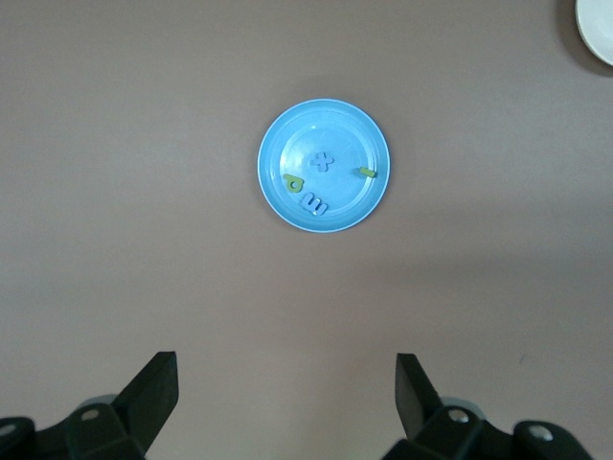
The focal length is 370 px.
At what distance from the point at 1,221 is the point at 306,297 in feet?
1.748

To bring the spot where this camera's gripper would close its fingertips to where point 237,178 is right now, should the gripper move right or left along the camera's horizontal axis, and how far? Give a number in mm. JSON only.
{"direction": "left", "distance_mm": 106}

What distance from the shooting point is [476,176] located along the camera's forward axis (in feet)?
1.889

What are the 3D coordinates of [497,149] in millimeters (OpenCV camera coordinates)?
(290, -131, 568)

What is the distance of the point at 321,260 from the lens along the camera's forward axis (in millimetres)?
607

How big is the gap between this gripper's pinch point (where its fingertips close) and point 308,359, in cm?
49.3

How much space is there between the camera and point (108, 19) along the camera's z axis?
56.8 centimetres

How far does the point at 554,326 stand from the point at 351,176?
0.415 m

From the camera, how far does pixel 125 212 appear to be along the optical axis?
2.006 feet

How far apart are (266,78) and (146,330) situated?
1.530 ft

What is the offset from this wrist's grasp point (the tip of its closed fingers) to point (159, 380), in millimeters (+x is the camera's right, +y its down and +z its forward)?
(-44, -9, -31)

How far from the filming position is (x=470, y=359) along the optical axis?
0.619 metres

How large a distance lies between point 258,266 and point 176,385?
461 mm

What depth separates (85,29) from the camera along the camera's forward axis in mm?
571

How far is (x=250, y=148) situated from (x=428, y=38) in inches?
12.39

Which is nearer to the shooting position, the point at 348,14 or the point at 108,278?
the point at 348,14

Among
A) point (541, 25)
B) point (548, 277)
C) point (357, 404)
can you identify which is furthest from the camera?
point (357, 404)

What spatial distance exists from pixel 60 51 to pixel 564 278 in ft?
2.880

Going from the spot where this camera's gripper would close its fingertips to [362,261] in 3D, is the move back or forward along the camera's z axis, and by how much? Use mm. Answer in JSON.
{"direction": "forward", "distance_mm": 440}

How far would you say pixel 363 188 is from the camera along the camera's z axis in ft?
1.902

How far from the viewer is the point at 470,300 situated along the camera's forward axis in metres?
0.605

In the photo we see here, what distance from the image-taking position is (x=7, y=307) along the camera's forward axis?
64.6cm

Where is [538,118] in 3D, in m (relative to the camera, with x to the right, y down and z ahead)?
(0.348, -0.176, 0.559)

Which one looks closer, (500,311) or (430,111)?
(430,111)

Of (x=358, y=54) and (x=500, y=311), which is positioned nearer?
(x=358, y=54)

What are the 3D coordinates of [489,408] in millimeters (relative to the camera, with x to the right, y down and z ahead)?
(309, 299, 630)

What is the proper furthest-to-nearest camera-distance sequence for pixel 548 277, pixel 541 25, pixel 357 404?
pixel 357 404 → pixel 548 277 → pixel 541 25
